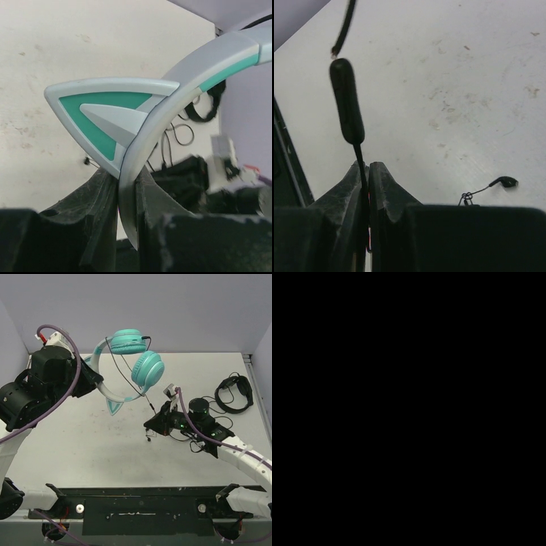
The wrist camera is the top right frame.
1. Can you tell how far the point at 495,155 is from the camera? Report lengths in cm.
32.9
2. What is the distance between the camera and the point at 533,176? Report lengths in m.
0.307
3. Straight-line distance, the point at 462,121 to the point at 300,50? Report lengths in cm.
43.6
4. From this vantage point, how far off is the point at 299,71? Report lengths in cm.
53.5
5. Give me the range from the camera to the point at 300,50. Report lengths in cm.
56.5
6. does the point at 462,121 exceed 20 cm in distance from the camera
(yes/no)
Yes
